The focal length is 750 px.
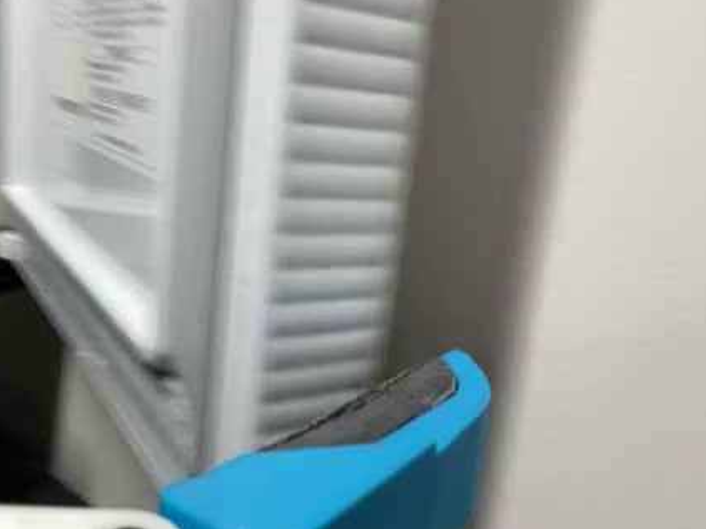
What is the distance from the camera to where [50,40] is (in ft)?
1.030

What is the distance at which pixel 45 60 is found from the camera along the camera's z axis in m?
0.323

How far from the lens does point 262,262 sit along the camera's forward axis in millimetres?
140

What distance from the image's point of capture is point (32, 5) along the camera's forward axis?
345mm

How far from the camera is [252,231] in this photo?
0.140 m

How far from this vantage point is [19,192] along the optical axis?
38.2 cm

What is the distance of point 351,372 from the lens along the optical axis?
15.7cm

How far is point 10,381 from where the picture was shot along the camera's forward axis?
1.733ft
